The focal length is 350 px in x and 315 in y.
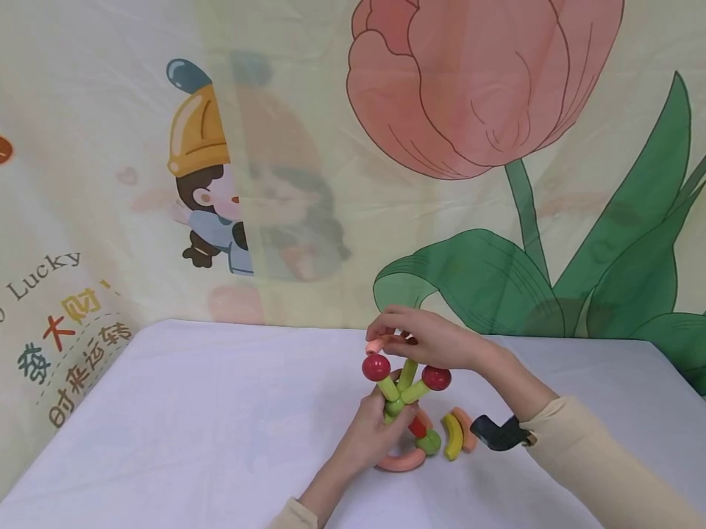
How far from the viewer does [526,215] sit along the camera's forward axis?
0.512 metres

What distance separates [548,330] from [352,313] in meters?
0.380

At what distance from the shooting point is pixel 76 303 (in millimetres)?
637

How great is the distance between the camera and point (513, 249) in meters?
0.554

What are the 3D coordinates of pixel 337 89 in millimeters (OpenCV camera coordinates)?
(-18, -225, 400)

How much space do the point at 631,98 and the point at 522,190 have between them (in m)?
0.161

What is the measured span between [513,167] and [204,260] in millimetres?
511

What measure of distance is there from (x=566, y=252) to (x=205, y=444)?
2.105ft

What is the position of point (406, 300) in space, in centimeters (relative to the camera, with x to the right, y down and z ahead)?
(9.8, 7.3, 62.9)

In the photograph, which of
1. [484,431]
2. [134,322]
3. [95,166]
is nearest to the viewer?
[484,431]

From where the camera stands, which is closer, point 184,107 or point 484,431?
point 484,431

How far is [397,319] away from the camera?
1.369 feet

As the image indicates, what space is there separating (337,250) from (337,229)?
1.72 inches

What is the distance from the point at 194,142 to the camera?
47.1 cm

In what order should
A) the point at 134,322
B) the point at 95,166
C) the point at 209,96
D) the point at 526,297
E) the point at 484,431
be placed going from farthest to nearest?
the point at 134,322
the point at 526,297
the point at 95,166
the point at 209,96
the point at 484,431

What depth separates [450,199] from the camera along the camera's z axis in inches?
19.61

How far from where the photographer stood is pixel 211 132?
462 mm

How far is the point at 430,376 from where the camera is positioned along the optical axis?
40.6 cm

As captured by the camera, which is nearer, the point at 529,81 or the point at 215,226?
the point at 529,81

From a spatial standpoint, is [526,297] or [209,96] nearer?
[209,96]

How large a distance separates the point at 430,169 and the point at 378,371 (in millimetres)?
299

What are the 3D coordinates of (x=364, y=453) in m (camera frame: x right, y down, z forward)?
(0.013, 0.240, 0.395)

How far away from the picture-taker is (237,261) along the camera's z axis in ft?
1.969
